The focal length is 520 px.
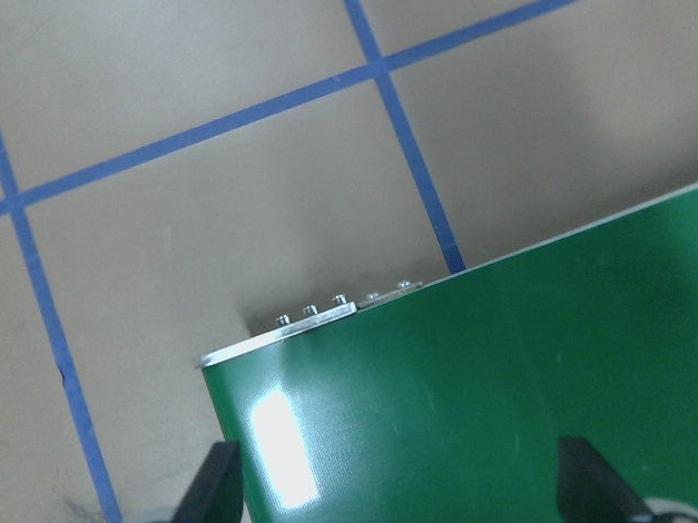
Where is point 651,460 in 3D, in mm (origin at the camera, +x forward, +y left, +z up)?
(227, -135, -89)

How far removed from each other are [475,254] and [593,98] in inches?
4.74

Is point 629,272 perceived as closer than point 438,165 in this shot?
Yes

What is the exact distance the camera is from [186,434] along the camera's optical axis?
12.14 inches

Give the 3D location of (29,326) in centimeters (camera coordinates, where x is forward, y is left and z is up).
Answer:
(31.6, 19.5, -4.0)

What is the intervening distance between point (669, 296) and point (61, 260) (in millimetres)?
334

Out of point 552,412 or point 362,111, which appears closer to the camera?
point 552,412

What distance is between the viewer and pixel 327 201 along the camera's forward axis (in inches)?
12.36

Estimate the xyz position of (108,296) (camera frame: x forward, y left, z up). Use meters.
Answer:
(0.316, 0.146, -0.021)

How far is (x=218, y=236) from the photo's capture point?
31.5 centimetres

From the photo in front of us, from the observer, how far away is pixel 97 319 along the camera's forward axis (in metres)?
0.32

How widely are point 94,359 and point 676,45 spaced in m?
0.41

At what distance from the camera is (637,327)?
232 millimetres

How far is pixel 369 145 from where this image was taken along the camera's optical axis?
31.5 centimetres

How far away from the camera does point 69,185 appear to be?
321 mm

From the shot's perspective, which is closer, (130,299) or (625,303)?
(625,303)

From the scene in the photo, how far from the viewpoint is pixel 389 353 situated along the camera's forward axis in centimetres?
23.7

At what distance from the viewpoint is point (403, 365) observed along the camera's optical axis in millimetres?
237

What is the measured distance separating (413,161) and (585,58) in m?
0.12

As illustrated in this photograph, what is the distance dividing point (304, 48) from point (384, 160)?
0.09m

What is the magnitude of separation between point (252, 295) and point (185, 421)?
8.5cm
